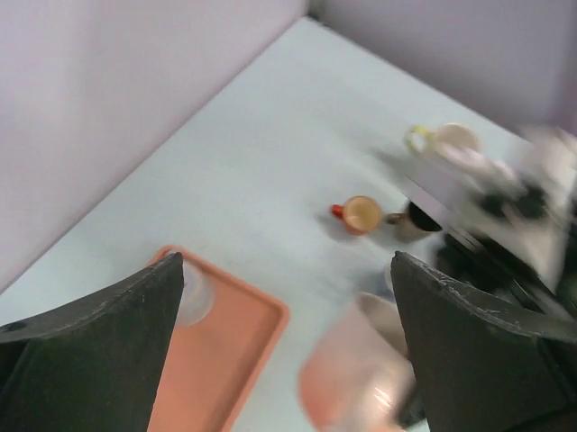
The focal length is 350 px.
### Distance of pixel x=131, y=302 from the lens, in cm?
Maybe 10.0 centimetres.

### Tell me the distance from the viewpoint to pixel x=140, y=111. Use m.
Around 0.554 metres.

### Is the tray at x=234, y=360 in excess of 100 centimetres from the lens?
No.

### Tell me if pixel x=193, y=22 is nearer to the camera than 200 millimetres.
No.

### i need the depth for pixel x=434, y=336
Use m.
Maybe 0.103 metres.

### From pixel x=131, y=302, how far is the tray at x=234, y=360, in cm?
Around 44.9 centimetres, point to point.

